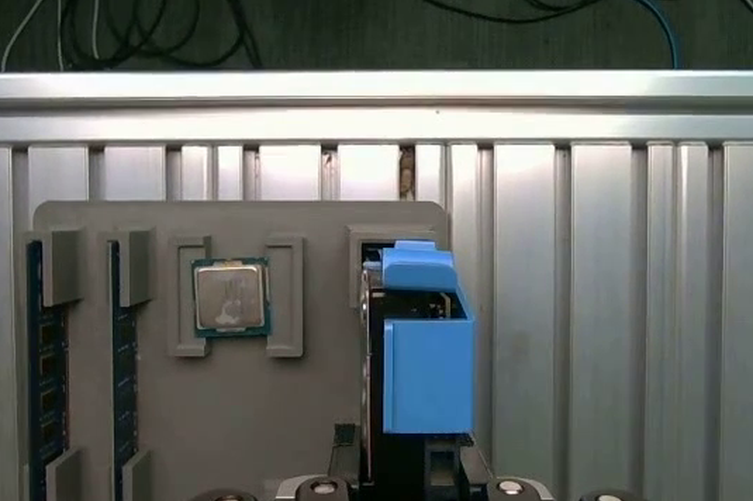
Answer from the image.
The distance from the camera to the small chip near (231, 287) is 265 millimetres.
The span of the small chip near (231, 287) from edge to edge is 33 millimetres.
